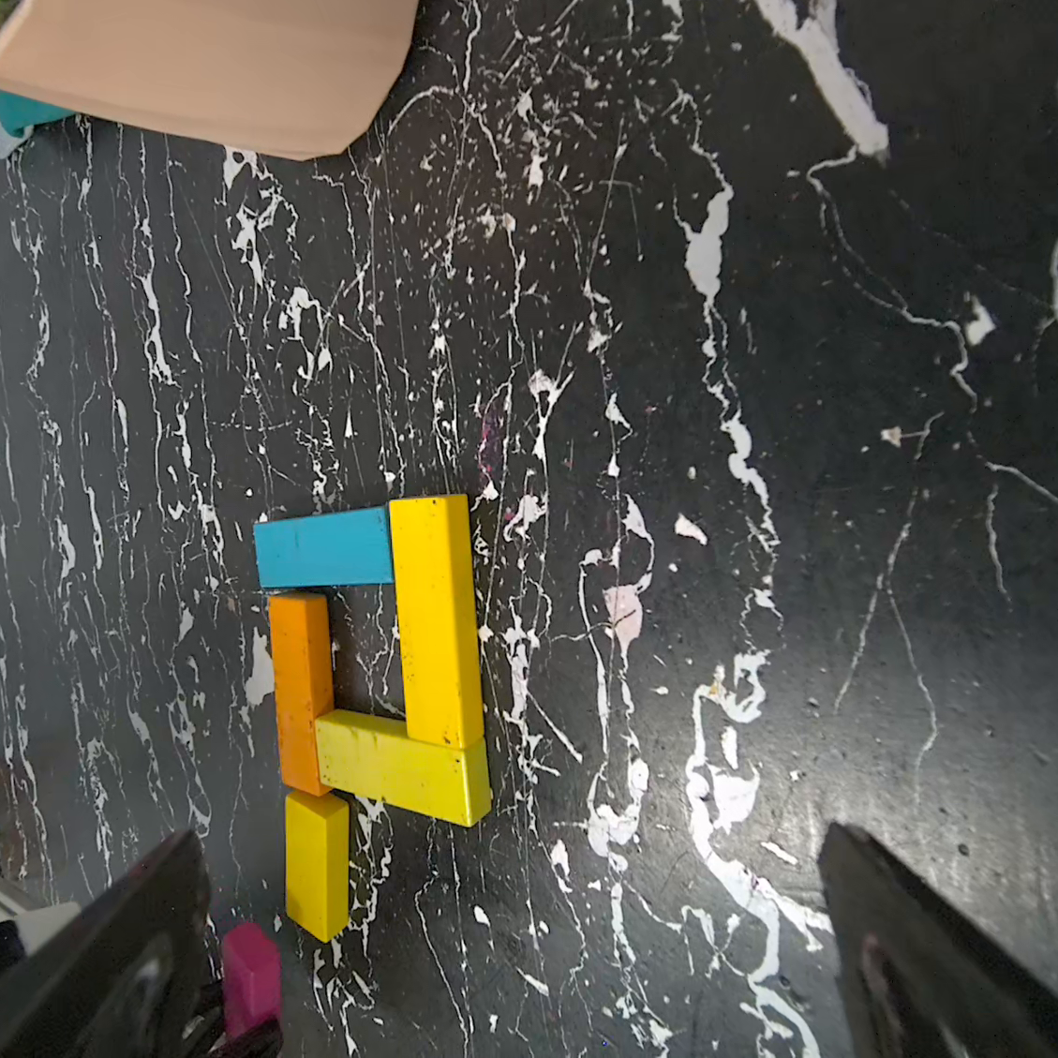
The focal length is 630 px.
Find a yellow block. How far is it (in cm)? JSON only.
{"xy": [430, 779], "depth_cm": 25.1}
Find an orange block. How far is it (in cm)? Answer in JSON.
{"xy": [299, 610], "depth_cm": 29.0}
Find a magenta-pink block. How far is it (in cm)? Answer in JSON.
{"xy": [249, 954], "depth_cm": 28.7}
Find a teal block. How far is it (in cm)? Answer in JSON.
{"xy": [324, 548], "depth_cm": 27.6}
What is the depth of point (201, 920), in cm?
9.0
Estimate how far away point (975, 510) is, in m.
0.157
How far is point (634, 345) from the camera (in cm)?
20.3
